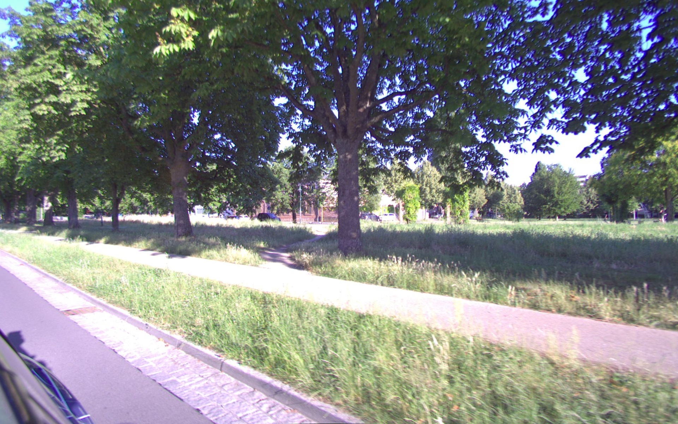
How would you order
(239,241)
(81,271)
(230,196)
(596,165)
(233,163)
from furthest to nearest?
(230,196) → (596,165) → (233,163) → (239,241) → (81,271)

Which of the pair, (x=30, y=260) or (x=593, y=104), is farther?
(x=30, y=260)

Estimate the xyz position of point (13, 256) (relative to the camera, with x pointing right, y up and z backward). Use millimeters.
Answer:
(-10332, -1446, -11387)

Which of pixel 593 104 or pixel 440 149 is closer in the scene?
pixel 593 104

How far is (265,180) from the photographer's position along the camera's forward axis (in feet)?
62.7

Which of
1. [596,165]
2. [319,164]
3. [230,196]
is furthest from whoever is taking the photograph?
[230,196]

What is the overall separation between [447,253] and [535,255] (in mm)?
2149

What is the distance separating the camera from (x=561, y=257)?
294 inches

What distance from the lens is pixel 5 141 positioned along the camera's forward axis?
2329 centimetres

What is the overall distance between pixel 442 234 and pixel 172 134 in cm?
1271

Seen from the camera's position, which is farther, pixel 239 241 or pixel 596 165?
pixel 596 165

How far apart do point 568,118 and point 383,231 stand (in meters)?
8.79

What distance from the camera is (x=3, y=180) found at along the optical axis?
49.1 metres

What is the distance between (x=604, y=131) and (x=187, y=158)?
51.5 ft

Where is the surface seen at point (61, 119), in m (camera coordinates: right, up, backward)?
(-12.68, 4.11, -16.40)

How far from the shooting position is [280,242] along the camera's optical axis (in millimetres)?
12815

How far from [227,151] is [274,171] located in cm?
302

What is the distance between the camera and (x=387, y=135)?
45.6 feet

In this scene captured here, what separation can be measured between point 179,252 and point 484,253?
844 centimetres

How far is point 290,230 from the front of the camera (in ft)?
55.9

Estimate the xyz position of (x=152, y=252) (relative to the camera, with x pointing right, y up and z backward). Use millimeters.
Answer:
(-5432, -1208, -10535)

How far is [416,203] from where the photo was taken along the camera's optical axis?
31.1 meters

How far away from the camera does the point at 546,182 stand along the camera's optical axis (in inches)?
2751
